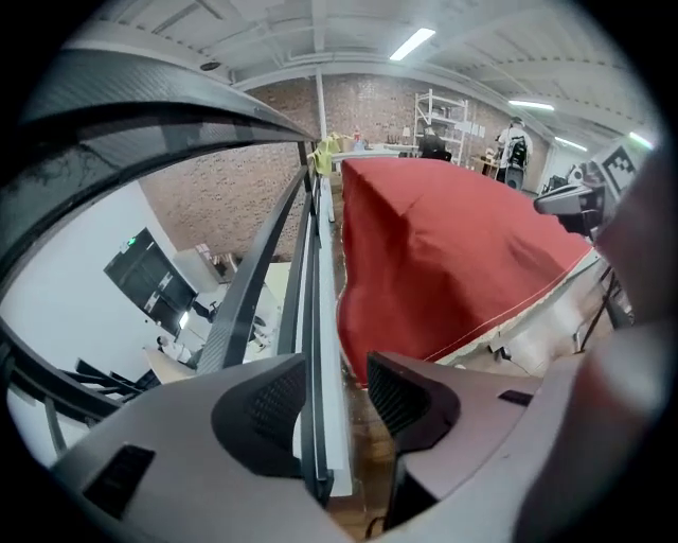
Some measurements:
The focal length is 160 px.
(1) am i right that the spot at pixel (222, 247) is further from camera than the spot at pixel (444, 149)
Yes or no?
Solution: Yes
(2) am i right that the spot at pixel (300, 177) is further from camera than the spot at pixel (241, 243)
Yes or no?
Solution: No
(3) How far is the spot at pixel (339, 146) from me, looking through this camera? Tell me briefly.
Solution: Measured from the camera, the spot at pixel (339, 146) is 1.32 metres away.
